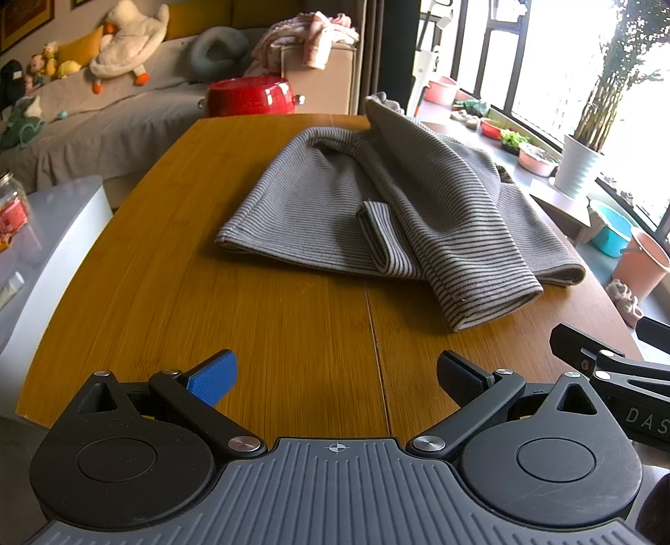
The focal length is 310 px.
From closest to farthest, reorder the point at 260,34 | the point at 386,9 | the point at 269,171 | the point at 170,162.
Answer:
the point at 269,171, the point at 170,162, the point at 386,9, the point at 260,34

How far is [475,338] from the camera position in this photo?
0.203m

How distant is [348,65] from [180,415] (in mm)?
1064

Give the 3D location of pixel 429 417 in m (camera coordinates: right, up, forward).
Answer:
(0.054, -0.081, 0.161)

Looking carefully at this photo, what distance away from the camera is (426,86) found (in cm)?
164.7

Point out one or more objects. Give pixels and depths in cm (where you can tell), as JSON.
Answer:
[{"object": "wooden table", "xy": [268, 302], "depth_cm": 21.7}, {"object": "grey striped sweater", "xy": [402, 210], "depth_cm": 25.9}, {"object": "small folded band", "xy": [373, 235]}, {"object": "red pot", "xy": [251, 97], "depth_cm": 67.0}]

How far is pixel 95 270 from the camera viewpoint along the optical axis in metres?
0.227

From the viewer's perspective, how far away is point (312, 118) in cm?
52.8

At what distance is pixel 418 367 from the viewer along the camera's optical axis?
18.6 cm

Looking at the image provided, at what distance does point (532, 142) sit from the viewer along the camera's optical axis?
2067 millimetres

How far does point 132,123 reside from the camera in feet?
2.901

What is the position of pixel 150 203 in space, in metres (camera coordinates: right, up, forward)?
(-0.211, 0.083, 0.306)

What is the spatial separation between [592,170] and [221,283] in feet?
6.697

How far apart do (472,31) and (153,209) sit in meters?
4.142

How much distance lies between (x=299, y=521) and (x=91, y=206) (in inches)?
31.23

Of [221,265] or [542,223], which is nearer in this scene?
[221,265]

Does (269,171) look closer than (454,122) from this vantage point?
Yes

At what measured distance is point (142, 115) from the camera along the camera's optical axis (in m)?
0.899
